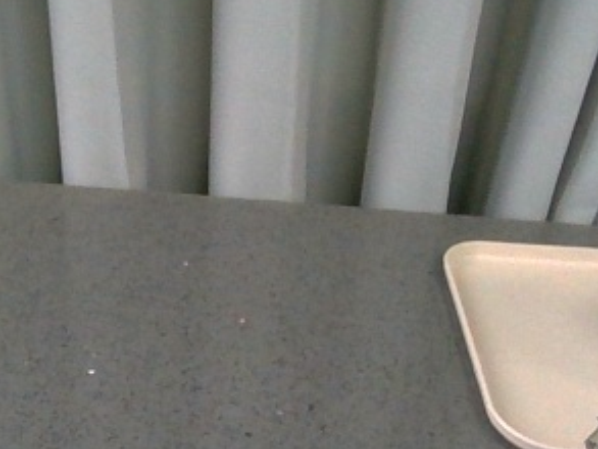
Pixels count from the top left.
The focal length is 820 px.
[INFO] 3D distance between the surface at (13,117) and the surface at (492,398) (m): 0.463
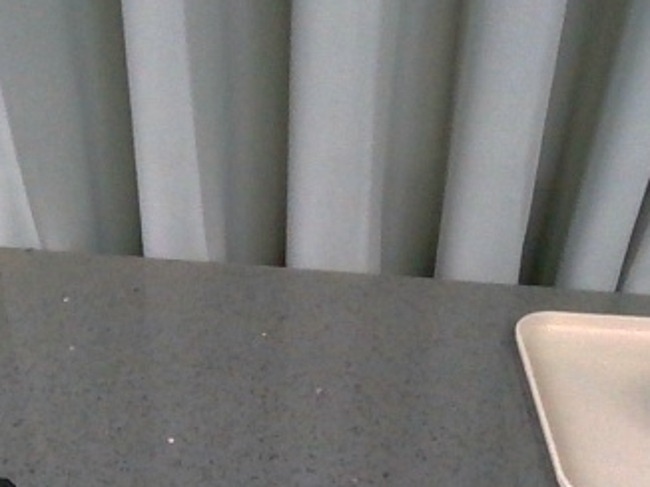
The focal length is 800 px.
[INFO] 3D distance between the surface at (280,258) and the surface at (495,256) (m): 0.192
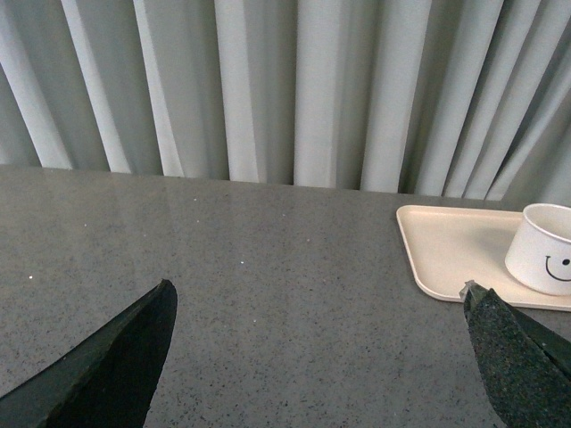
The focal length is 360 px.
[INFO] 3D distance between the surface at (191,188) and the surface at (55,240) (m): 0.243
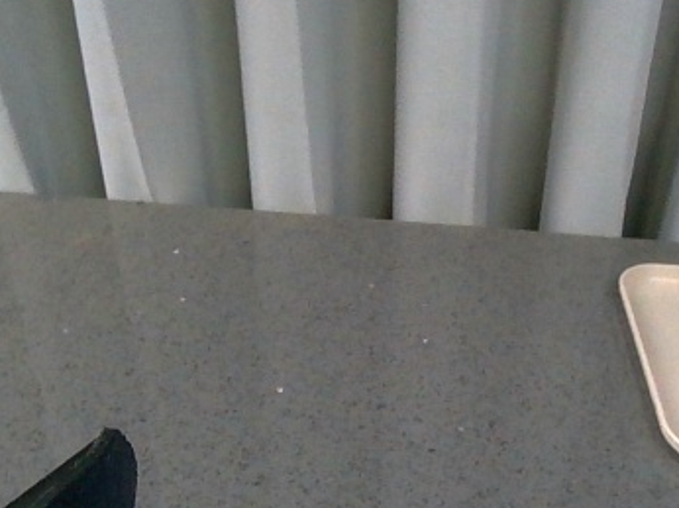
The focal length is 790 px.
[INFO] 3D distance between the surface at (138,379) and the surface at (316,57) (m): 0.293
